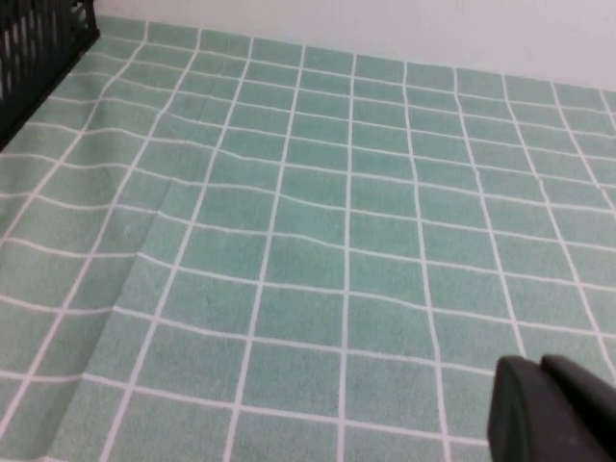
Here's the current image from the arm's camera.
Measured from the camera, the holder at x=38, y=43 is 42.9 centimetres away.
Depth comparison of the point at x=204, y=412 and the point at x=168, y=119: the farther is the point at x=168, y=119.
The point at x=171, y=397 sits 26.4 centimetres from the camera.
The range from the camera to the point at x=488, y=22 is 54.3 centimetres.
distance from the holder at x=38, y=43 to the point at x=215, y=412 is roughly 31.7 centimetres
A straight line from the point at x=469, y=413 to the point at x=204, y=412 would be 12.6 centimetres long.
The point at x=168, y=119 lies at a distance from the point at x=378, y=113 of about 17.6 centimetres.
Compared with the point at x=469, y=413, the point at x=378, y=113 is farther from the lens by 21.5 centimetres.
